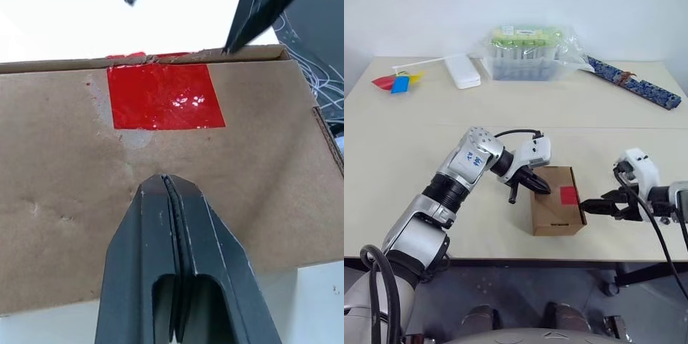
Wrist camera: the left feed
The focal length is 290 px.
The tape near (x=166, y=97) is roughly 4 centimetres across.
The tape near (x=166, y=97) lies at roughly 11 centimetres from the camera.
